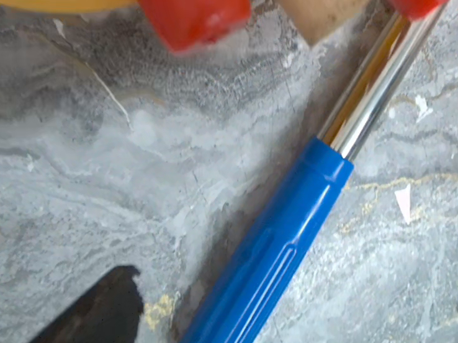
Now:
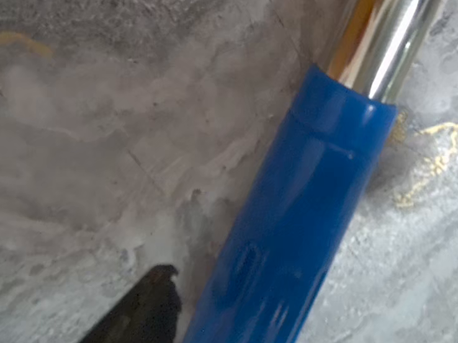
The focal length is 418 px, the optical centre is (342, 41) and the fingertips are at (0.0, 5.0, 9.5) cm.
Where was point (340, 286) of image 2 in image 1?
[299, 281]
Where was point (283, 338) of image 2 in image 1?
[274, 298]
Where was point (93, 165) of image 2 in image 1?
[170, 177]
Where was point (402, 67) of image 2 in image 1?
[360, 145]
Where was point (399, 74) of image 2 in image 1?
[357, 149]
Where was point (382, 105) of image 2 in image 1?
[348, 163]
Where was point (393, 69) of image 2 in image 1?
[355, 145]
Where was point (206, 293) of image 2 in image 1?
[232, 261]
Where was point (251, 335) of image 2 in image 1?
[259, 285]
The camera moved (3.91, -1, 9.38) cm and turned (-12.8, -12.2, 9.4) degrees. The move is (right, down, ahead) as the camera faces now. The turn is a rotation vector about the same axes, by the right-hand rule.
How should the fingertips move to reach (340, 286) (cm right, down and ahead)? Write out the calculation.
In image 1: (299, 281)
Lens distortion: small
Without the rotation = (299, 281) rotated by (12.8, 12.2, -9.4) degrees = (417, 167)
Parallax in y = 167 - 286 = -119 px
Pixels from centre = 167 - 41 = 126 px
Depth = (focal length * move down - pixels from centre * move ahead) / parallax = (418 * (-1) - 126 * 9.38) / (-119) = (-418 - 1181.88) / (-119) = -1599.88 / (-119) = 13.4 cm
Right of the camera: about -0.1 cm
Down from the camera: about 7.4 cm
Offset = (right, down, depth) - fingertips = (-0.1, 7.4, 13.4) - (0.0, 5.0, 9.5) = (-0.1, 2.4, 3.9) cm
Between the fingers? no
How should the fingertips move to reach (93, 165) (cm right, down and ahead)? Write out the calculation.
In image 1: (170, 177)
Lens distortion: small
Without the rotation = (170, 177) rotated by (12.8, 12.2, -9.4) degrees = (287, 91)
Parallax in x = 287 - 93 = 194 px
Pixels from centre = 287 - 342 = -55 px
Depth = (focal length * move right - pixels from centre * move ahead) / parallax = (418 * 3.91 - (-55) * 9.38) / 194 = (1634.38 - (-515.9)) / 194 = 2150.28 / 194 = 11.1 cm
Right of the camera: about -6.6 cm
Down from the camera: about 3.1 cm
Offset = (right, down, depth) - fingertips = (-6.6, 3.1, 11.1) - (0.0, 5.0, 9.5) = (-6.6, -1.9, 1.6) cm
Between the fingers? no
